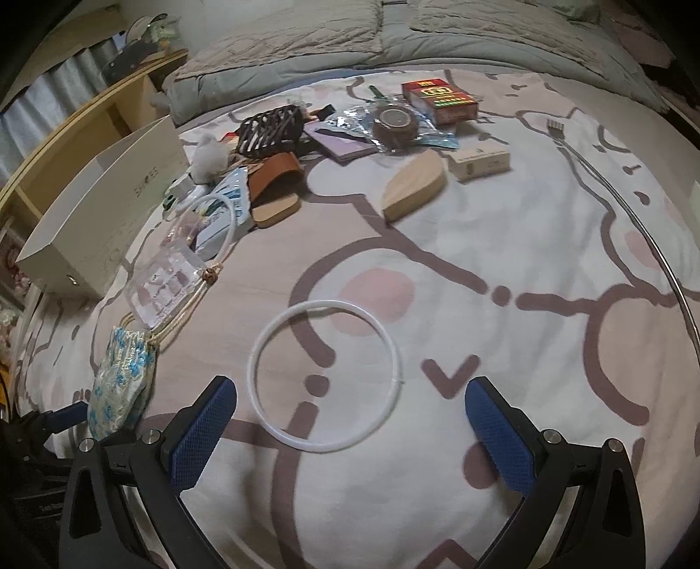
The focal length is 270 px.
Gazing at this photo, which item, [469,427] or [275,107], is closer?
[469,427]

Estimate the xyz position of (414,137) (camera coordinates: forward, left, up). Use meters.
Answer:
(0.220, -0.059, 0.156)

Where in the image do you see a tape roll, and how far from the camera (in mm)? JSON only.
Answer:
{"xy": [393, 122], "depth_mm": 212}

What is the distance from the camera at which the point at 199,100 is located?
580 millimetres

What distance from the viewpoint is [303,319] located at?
0.502ft

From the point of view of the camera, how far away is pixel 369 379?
0.420 ft

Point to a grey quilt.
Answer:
[393, 39]

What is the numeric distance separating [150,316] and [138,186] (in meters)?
0.252

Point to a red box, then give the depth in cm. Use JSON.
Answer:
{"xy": [439, 101], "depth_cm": 21.2}

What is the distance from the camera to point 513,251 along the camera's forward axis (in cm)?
14.8

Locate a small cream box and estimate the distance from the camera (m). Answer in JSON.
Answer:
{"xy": [479, 161], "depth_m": 0.180}

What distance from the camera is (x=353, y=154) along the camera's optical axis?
0.231 meters

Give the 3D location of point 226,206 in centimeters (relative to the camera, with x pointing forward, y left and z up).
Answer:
(21.1, 11.2, 8.4)

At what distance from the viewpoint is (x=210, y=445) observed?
0.257ft

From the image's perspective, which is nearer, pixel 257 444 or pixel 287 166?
pixel 257 444

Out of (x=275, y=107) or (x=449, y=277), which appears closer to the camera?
(x=449, y=277)

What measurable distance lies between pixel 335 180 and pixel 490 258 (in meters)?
0.146

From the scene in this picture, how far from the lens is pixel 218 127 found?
434mm

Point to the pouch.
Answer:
(122,385)

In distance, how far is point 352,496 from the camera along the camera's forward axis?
0.319ft

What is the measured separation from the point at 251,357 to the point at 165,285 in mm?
116

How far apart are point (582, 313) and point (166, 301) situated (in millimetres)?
289

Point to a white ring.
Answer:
(323, 376)
